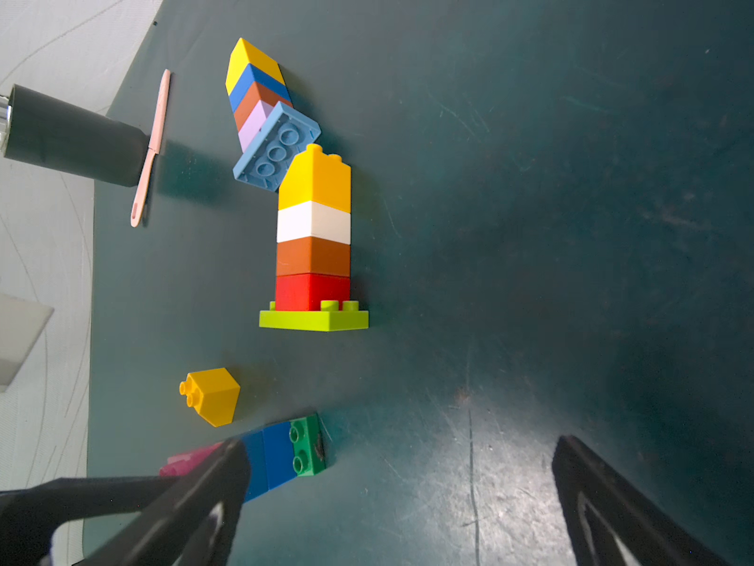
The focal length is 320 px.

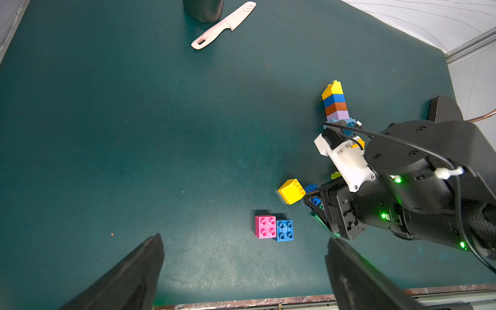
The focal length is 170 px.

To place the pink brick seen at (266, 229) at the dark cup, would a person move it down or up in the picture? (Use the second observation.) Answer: up
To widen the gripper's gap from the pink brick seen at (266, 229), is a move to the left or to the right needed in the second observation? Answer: left
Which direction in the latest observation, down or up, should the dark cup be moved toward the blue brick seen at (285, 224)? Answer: down
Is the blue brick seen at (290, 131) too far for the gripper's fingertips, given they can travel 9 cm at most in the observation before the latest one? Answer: yes
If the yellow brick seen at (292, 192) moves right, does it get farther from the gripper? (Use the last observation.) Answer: yes
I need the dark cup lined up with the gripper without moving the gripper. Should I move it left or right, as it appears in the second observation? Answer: right
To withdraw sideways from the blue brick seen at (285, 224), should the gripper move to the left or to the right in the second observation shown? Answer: left
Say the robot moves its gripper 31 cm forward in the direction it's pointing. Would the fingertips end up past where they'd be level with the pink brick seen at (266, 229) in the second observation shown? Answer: yes
